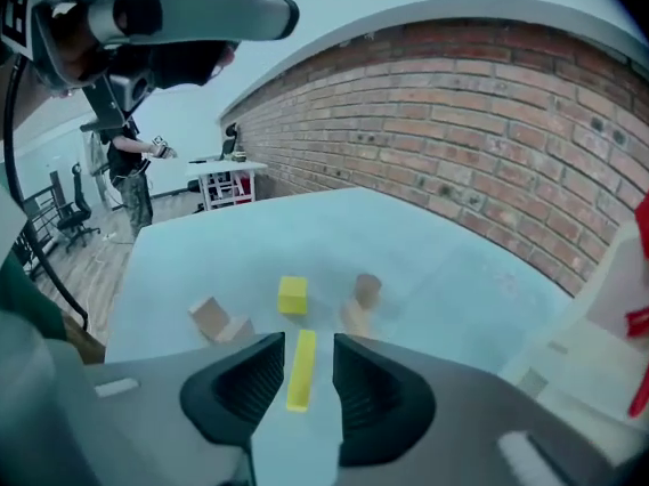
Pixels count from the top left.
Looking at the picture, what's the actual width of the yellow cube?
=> 3.0 cm.
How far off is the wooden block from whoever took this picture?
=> 15.7 cm.
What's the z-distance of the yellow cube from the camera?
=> 17.7 cm.
